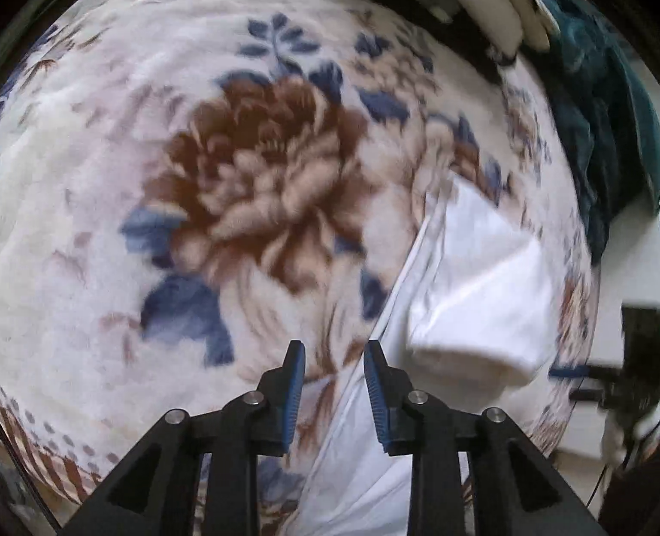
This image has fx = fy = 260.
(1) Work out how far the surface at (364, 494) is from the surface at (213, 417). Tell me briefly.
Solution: Approximately 208 millimetres.
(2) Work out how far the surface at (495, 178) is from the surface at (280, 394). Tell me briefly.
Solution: Approximately 330 millimetres.
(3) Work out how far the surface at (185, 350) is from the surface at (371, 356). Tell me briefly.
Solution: Approximately 110 millimetres.
